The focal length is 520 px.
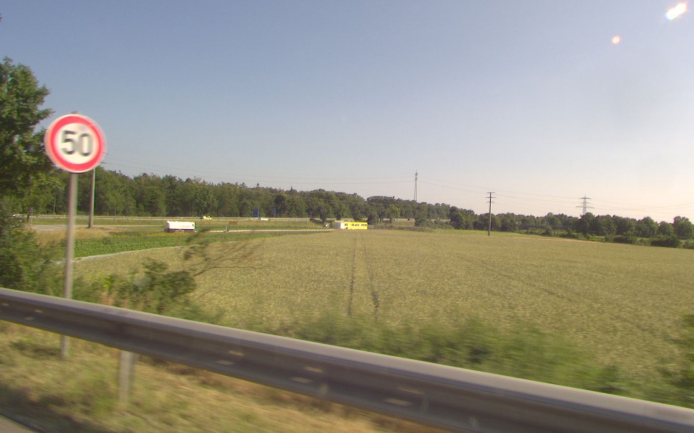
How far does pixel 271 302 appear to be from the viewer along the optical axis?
25689 millimetres

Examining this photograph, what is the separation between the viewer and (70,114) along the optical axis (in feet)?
19.2

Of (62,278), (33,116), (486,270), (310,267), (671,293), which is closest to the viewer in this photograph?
(62,278)

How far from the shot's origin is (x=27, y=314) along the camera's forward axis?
519 centimetres

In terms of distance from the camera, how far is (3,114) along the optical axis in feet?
49.4

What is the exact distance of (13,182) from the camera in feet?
53.2

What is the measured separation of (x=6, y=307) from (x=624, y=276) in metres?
46.0

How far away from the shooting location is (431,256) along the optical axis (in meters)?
58.6

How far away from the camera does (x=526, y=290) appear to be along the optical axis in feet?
102

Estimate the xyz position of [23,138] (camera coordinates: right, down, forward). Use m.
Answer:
(-9.64, -2.29, 16.62)

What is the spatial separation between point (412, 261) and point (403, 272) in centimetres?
1040

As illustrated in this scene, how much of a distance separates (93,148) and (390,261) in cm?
4564

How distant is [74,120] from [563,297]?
28.9m

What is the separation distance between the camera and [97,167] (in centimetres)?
614

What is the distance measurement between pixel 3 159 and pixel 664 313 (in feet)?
88.2

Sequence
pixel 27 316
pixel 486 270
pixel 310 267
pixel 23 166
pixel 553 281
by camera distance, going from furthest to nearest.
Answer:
pixel 486 270
pixel 310 267
pixel 553 281
pixel 23 166
pixel 27 316

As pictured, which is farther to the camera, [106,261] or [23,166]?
[106,261]

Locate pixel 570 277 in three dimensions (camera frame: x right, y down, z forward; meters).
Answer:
(18.09, 4.75, 40.07)

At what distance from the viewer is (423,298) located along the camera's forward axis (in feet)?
89.0

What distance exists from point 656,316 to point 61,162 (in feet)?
82.4

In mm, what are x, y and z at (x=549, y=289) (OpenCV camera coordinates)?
(13076, 4536, 32036)

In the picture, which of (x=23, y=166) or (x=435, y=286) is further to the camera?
(x=435, y=286)

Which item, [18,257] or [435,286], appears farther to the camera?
[435,286]
